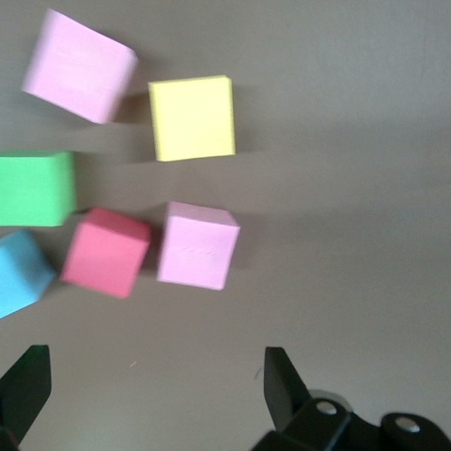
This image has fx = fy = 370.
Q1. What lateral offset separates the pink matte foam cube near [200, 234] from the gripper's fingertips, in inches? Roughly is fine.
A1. Right by 1in

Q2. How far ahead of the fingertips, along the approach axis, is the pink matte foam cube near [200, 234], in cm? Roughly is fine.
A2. 16cm

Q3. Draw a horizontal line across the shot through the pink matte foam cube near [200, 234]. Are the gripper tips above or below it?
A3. Below

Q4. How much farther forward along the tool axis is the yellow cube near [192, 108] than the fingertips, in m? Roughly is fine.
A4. 0.14m

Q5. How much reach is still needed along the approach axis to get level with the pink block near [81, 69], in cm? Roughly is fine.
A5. 13cm

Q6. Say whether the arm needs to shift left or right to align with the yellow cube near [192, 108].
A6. Right

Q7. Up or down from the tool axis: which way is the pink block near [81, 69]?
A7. Up

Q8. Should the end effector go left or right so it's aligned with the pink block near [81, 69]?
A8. Left

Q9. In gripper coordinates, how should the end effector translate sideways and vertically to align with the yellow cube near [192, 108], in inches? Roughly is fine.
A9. Right by 1in, then up by 6in

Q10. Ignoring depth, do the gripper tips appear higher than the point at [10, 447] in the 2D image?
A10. Yes

